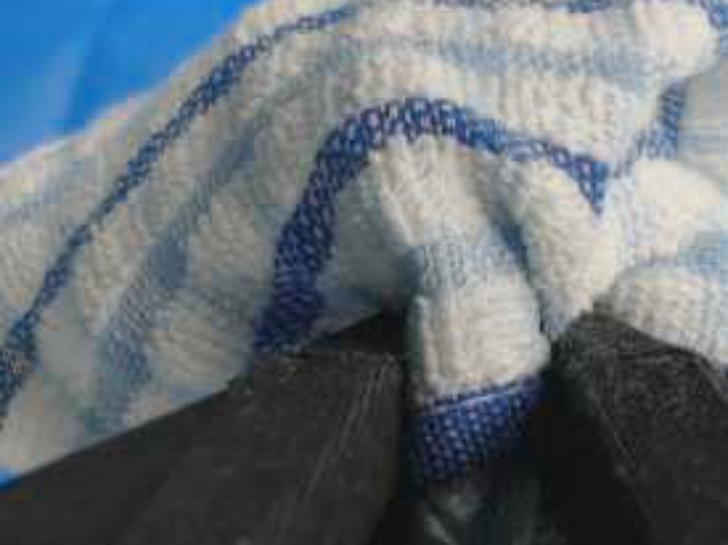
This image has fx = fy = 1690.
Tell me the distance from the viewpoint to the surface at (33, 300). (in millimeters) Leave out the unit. 163
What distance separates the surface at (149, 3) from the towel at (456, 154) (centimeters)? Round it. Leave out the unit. 47
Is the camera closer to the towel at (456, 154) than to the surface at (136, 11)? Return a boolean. True
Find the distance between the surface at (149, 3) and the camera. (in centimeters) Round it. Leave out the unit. 59
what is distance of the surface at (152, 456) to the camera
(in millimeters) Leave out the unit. 113
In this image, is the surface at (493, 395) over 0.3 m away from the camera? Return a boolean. False
